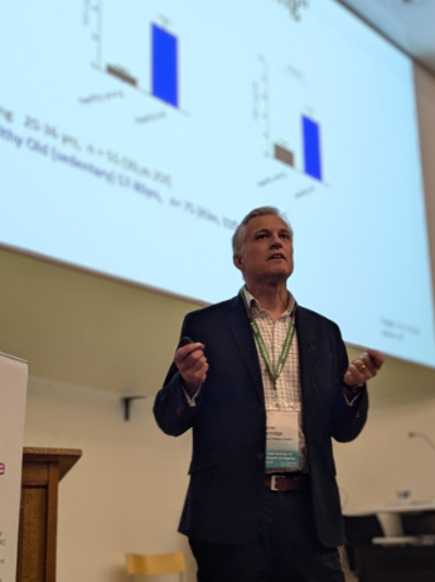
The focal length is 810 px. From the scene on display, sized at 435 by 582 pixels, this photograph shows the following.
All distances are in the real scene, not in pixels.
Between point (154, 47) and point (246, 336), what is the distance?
7.49 feet

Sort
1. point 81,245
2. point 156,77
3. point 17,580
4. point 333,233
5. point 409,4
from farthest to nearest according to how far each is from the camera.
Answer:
point 409,4, point 333,233, point 156,77, point 81,245, point 17,580

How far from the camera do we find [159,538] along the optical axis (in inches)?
185

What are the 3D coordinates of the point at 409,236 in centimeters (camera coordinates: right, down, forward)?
(125, -36, 531)

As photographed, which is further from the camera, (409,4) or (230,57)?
(409,4)

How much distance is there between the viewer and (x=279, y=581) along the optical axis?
1622mm

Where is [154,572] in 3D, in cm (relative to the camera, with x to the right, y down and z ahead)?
(-34, 153, 432)

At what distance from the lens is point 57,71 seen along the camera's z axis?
10.4ft

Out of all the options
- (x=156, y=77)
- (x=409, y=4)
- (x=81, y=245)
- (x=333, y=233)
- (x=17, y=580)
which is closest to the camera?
(x=17, y=580)

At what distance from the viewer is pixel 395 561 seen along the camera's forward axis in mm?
3422

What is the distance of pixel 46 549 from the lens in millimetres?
1781

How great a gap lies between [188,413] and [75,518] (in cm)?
276

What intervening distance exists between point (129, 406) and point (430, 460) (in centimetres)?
273

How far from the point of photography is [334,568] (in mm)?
1662

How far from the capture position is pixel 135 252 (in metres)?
3.29

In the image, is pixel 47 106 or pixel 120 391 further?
pixel 120 391

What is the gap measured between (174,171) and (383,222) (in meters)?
1.91

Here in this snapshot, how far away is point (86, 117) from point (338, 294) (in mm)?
1763

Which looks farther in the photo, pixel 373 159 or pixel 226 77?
pixel 373 159

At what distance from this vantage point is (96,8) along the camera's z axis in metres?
3.45

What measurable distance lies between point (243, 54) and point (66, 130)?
4.84 feet

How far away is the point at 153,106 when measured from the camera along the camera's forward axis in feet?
11.7

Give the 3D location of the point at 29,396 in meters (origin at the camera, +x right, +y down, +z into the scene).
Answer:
(-0.95, 0.54, 4.06)
